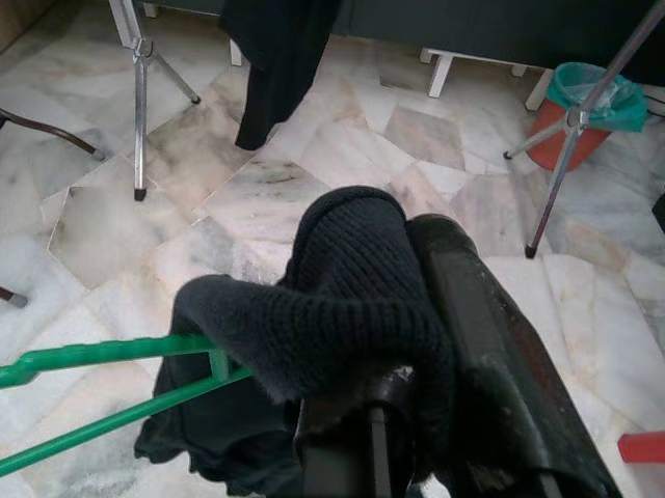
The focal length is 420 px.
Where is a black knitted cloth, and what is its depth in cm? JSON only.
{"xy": [356, 280], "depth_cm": 6.5}
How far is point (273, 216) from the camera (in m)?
1.123
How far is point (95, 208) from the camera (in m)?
1.062
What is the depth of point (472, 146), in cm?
141.9
